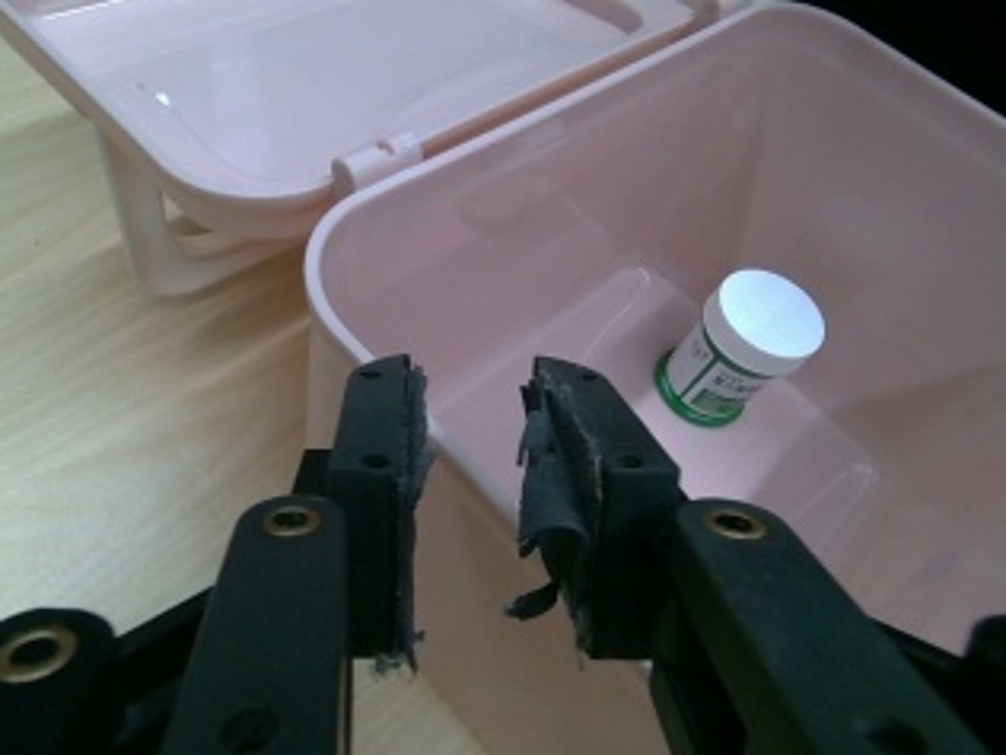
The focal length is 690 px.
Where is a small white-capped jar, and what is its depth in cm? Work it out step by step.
Position in the image: (759, 332)
Endpoints: (674, 410), (798, 287)
Apparent span = √((798 − 674)² + (410 − 287)²) = 175 px
True span ≈ 6.6 cm
Depth = focal length × true span ÷ apparent span = 690 × 6.6 ÷ 175 = 26.0 cm
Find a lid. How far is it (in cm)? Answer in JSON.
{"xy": [246, 87], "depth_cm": 21.8}
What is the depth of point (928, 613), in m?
0.258
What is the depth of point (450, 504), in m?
0.129
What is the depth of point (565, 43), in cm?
25.1
